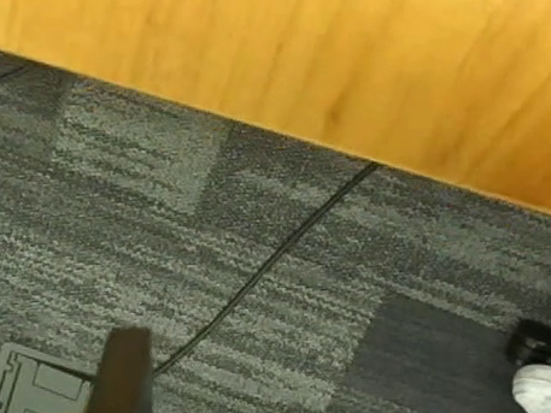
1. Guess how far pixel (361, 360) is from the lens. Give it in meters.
Approximately 1.39 meters.
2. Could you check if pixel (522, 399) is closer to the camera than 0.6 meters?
No
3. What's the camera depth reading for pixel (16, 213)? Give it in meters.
About 1.36 meters from the camera.
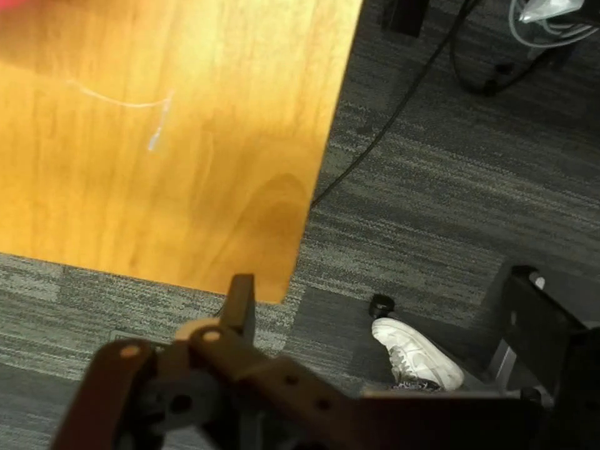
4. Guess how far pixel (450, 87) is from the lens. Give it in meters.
Approximately 1.14 meters.
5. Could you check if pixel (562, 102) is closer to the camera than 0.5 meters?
No
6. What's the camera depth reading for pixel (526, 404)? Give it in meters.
About 0.09 meters from the camera.
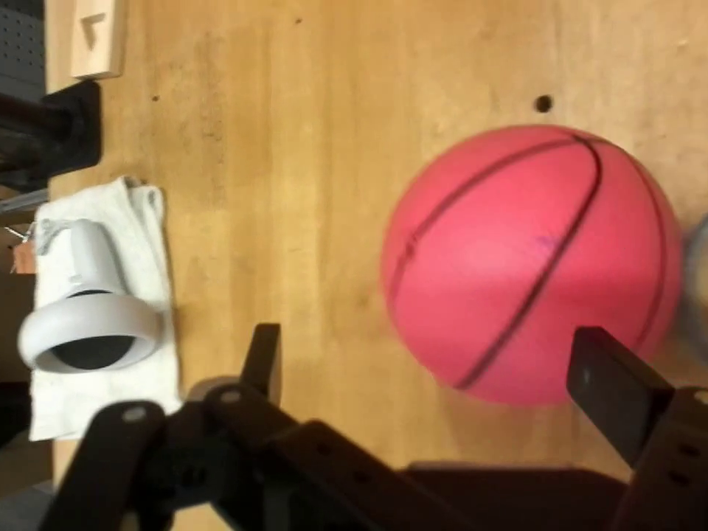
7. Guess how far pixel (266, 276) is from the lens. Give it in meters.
Approximately 0.38 meters.
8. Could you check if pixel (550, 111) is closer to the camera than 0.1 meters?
No
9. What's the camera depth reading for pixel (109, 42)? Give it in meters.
About 0.45 meters from the camera.
